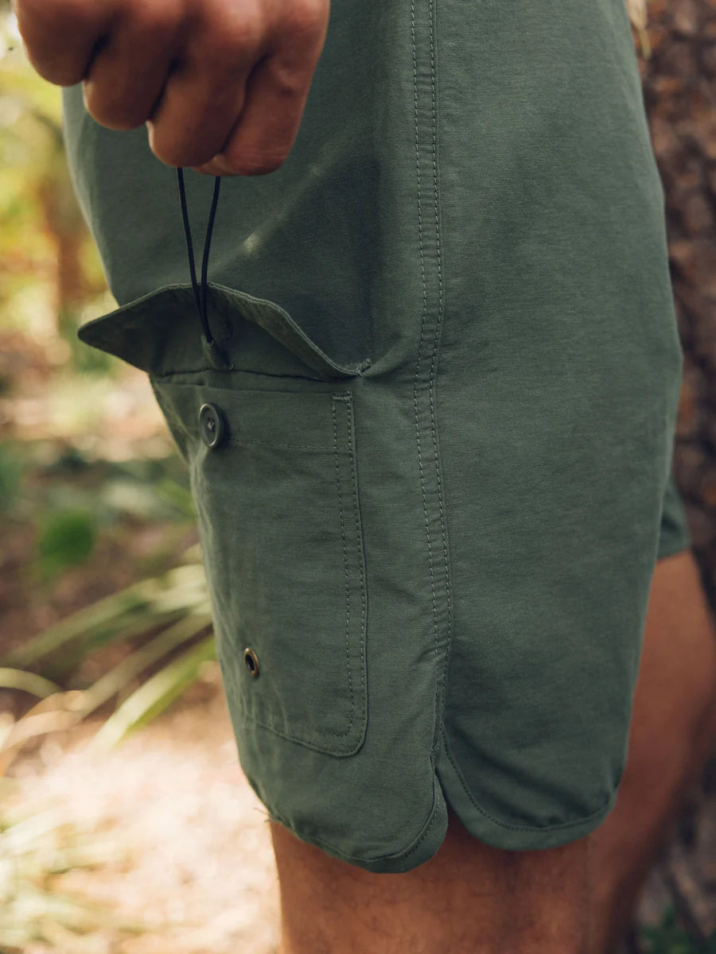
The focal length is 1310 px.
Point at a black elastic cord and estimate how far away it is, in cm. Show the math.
Location: (190, 252)
Opposite edges: (180, 166), (209, 343)
Size in the image = √((209 - 180)² + (343 - 166)²) = 179 px
Physical size ≈ 7.3 cm
Depth = focal length · physical size / size in the image = 1310 · 7.3 / 179 = 53.4 cm
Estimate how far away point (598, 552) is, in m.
0.547
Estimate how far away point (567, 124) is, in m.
0.525
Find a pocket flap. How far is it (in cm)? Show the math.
Location: (229, 323)
Opposite edges: (86, 323), (369, 359)
Size in the image = √((369 - 86)² + (359 - 323)²) = 285 px
Physical size ≈ 11.8 cm
Depth = focal length · physical size / size in the image = 1310 · 11.8 / 285 = 54.2 cm
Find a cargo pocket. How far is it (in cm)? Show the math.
Location: (266, 502)
Opposite edges: (209, 288), (335, 754)
Size in the image = √((335 - 209)² + (754 - 288)²) = 483 px
Physical size ≈ 19.4 cm
Depth = focal length · physical size / size in the image = 1310 · 19.4 / 483 = 52.6 cm
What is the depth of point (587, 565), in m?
0.543
